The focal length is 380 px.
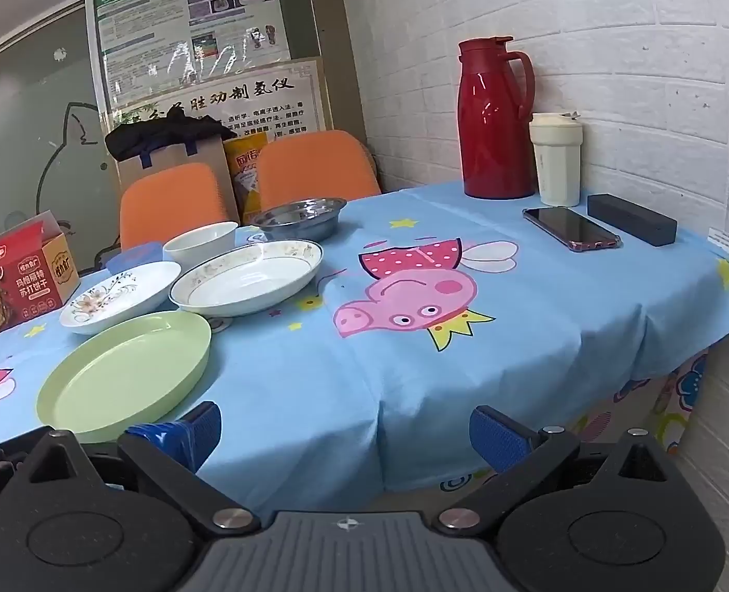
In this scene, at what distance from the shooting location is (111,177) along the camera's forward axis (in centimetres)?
135.7

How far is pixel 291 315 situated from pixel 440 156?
825 millimetres

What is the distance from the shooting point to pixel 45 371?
318mm

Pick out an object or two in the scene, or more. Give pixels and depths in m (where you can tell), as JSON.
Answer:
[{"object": "steel bowl", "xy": [300, 215]}, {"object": "phone", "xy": [572, 229], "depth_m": 0.435}, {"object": "gold-rimmed white plate", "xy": [248, 278], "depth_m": 0.444}, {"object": "white bowl", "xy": [200, 245]}, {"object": "floral white plate", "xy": [119, 297], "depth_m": 0.469}, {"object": "black case", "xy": [631, 218], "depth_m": 0.408}]

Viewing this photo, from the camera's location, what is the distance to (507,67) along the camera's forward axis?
55.5 centimetres

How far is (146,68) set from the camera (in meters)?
1.198

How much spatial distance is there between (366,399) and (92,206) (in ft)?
5.632

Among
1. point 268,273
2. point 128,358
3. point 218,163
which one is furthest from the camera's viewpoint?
point 218,163

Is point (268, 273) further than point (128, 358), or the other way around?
point (268, 273)

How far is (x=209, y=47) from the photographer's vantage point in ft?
4.083

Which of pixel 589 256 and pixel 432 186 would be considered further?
pixel 432 186

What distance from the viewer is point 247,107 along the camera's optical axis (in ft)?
4.588

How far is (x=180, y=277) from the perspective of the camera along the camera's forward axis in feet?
1.365

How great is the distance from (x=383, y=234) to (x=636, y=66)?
17.89 inches

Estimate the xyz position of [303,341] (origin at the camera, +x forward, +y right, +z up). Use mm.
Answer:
(311, -50, -36)

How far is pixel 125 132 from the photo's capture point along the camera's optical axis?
1170mm

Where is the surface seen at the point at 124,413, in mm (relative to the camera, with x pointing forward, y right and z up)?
(245, -183, -88)

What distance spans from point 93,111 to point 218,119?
584 millimetres
